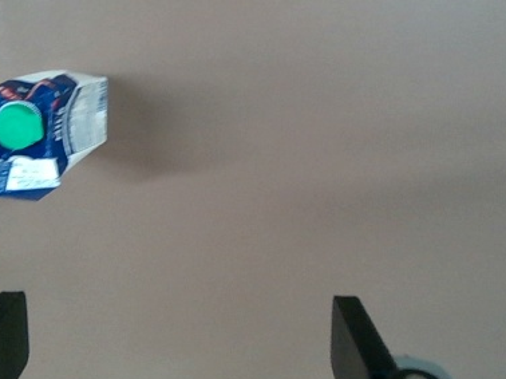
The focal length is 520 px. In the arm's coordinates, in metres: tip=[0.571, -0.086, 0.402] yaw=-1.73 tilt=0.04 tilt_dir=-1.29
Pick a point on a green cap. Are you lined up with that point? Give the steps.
Green cap: pixel (18, 123)
Going straight down, the gripper lands at: (192, 138)
Gap right in the image: about -0.121 m
Gap up in the image: about 0.037 m
Image right, in the arm's axes = (cos(yaw), sin(yaw)) = (cos(-1.73), sin(-1.73)) = (-0.159, -0.987)
Image up, in the arm's axes = (-sin(yaw), cos(yaw)) = (0.987, -0.159)
Move = gap right * image right + gap up * image up = -0.121 * (-0.159, -0.987) + 0.037 * (0.987, -0.159) = (0.056, 0.114) m
Target = tip + move = (0.571, -0.086) + (0.056, 0.114) = (0.627, 0.028) m
Distance to move = sqrt(0.056^2 + 0.114^2) = 0.127 m
Lined up (within 0.02 m)? 0.127 >= 0.02, so no
